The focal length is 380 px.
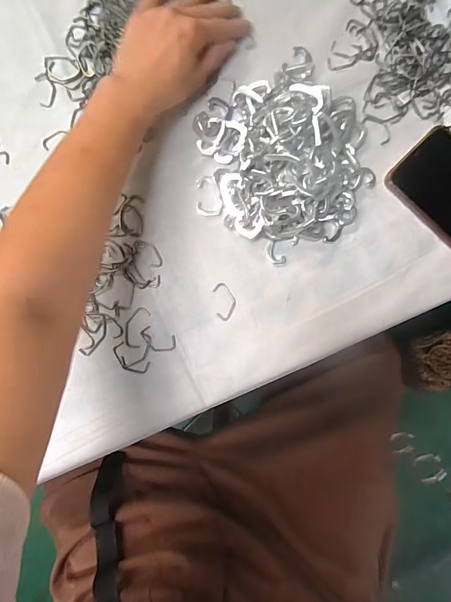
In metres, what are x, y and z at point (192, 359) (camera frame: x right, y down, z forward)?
(-0.032, 0.057, 0.374)

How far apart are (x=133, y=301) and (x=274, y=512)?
11.60 inches

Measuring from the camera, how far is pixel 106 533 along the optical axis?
0.42m

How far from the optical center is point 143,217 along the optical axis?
37.9cm

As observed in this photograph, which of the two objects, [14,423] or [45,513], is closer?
[14,423]

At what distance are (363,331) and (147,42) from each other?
32.5 centimetres

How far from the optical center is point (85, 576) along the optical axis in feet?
1.40

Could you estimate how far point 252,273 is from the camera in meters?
0.38

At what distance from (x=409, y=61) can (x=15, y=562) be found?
0.49 m

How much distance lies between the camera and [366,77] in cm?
38.1

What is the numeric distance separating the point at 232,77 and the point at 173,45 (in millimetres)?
77

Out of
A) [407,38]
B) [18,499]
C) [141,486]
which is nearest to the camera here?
[18,499]

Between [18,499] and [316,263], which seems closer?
[18,499]

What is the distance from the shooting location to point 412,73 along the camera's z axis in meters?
0.37

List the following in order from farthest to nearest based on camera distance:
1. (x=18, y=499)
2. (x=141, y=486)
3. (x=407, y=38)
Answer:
(x=141, y=486), (x=407, y=38), (x=18, y=499)

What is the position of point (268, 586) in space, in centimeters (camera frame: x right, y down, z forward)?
(4.0, 26.9, 36.3)

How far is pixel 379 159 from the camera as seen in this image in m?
0.38

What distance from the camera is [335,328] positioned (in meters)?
0.38

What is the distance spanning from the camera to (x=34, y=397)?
0.667 ft

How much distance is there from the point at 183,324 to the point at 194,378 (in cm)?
5.4

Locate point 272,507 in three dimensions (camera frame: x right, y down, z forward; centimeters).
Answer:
(5.5, 24.2, 45.0)

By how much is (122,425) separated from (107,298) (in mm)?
123

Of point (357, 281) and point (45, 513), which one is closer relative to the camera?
point (357, 281)
